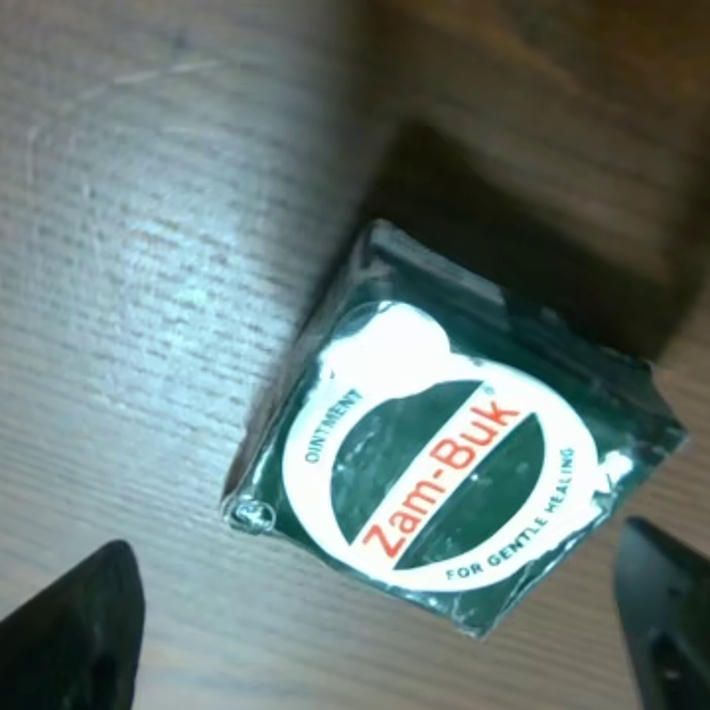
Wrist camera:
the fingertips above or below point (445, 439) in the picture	Below
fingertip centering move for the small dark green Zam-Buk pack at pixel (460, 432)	Right 0.6 in, then up 0.6 in
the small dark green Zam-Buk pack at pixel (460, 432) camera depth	4.1 in
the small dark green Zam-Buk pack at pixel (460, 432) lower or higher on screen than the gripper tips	Higher
